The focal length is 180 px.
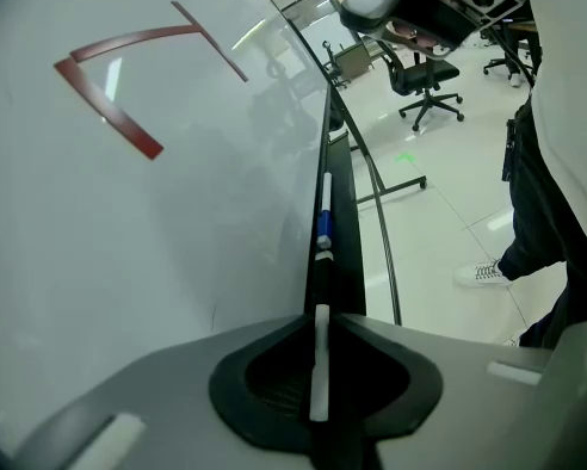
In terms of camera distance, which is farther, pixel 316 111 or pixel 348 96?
pixel 348 96

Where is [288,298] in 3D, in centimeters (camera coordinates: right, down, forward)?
(-0.5, 4.6, 12.7)

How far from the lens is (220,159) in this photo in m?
0.11

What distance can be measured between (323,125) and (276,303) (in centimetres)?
35.4

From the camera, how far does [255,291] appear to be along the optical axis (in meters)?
0.11

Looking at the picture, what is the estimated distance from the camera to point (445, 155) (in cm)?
102.1

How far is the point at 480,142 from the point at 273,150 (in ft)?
5.72

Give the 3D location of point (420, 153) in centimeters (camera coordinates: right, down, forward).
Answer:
(104.6, -69.3, 118.9)

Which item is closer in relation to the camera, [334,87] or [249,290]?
[249,290]

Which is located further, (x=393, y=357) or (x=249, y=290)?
(x=249, y=290)

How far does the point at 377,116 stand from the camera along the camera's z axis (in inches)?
73.81

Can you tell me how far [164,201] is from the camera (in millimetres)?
78

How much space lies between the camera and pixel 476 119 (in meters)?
0.94

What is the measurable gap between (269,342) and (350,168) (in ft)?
0.68

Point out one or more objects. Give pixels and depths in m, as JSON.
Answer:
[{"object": "marker", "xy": [323, 224], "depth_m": 0.176}, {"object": "tray", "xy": [346, 240], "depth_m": 0.158}]

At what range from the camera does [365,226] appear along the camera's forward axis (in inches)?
46.06

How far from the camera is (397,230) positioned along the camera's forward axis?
1.00m

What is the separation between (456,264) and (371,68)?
495.6cm
